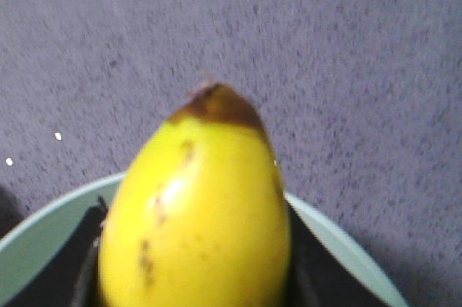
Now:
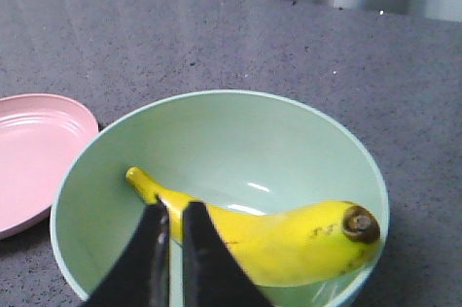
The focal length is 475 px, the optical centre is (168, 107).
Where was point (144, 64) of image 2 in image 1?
[51, 76]
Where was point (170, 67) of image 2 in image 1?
[85, 74]
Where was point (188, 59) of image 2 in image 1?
[107, 57]
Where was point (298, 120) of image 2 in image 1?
hidden
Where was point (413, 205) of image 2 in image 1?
[453, 253]
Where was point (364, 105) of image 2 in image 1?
[348, 87]
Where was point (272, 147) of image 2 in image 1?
hidden
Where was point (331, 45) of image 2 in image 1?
out of view
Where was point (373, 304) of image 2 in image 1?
out of view
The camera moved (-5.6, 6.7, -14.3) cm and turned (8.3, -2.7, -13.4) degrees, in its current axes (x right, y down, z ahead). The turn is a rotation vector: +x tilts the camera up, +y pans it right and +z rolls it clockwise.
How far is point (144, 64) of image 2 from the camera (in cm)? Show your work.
In image 1: (51, 76)
Lens distortion: small
With the camera's turn undone = (51, 76) rotated by (-8.3, 2.7, 13.4) degrees = (77, 121)
Parallax in x = 77 - 144 = -67 px
Pixels from centre = 77 - 168 = -91 px
Depth = (focal length · move right - pixels from centre · move ahead) / parallax = (475 · (-5.6) - (-91) · (-14.3)) / (-67) = (-2660 - 1301.3) / (-67) = -3961.3 / (-67) = 59.1 cm
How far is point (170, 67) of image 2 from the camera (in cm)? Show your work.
In image 1: (85, 74)
Lens distortion: small
With the camera's turn undone = (85, 74) rotated by (-8.3, 2.7, 13.4) degrees = (110, 127)
Parallax in x = 110 - 170 = -60 px
Pixels from centre = 110 - 168 = -58 px
Depth = (focal length · move right - pixels from centre · move ahead) / parallax = (475 · (-5.6) - (-58) · (-14.3)) / (-60) = (-2660 - 829.4) / (-60) = -3489.4 / (-60) = 58.2 cm
